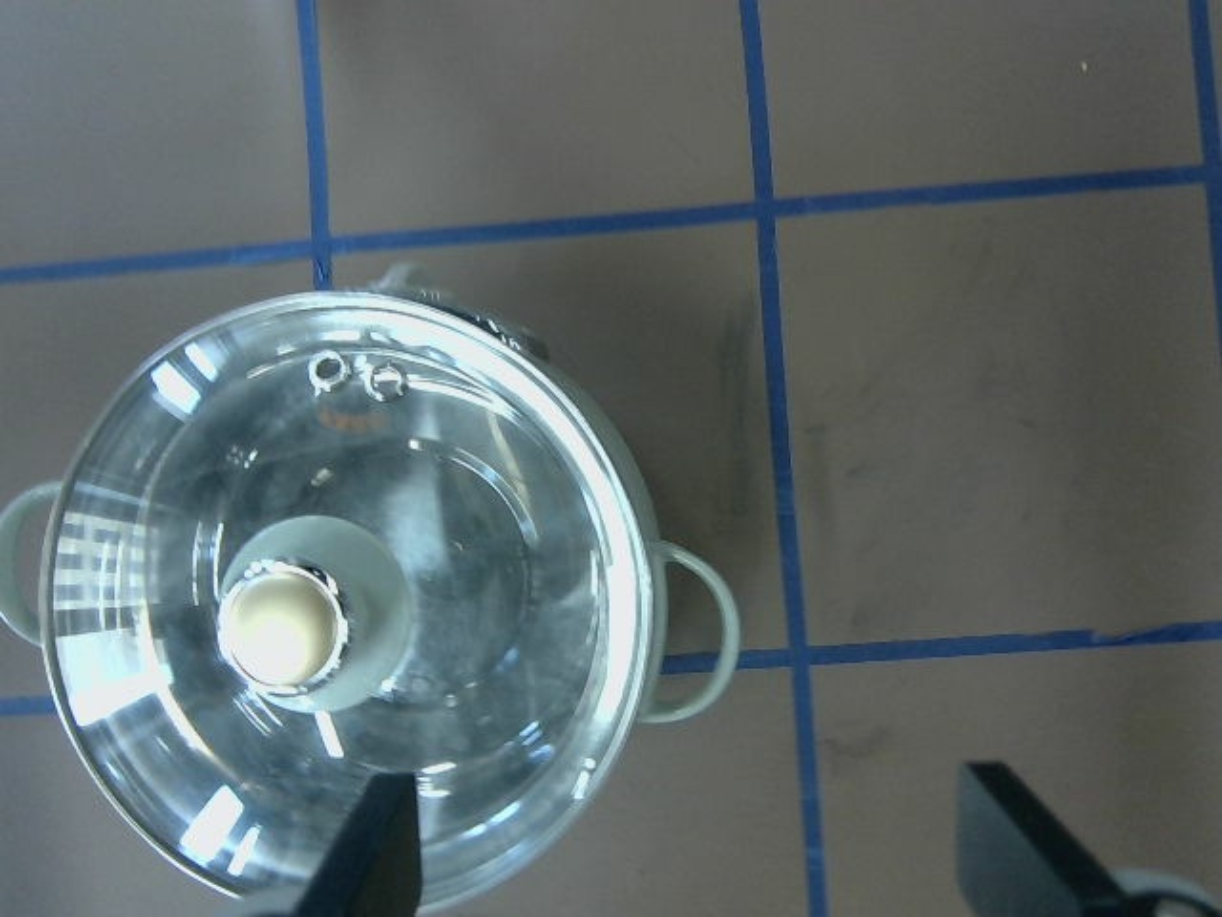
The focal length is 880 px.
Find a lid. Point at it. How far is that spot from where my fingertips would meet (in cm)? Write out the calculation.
Where the fingertips would meet: pixel (682, 784), depth ≈ 16.0 cm
Lid: pixel (346, 549), depth ≈ 30.8 cm
Forward = object depth - fingertip depth = 30.8 - 16.0 = 14.8 cm
Right of the fingertips ≈ -10.7 cm
Down from the fingertips ≈ -2.6 cm
Distance = sqrt(forward^2 + right^2 + down^2) = sqrt(14.8^2 + (-10.7)^2 + (-2.6)^2) = 18.4 cm
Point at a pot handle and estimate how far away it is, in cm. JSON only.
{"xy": [676, 711], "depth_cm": 46.4}
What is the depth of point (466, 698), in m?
0.370
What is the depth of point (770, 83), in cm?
47.6
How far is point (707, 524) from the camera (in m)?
0.476
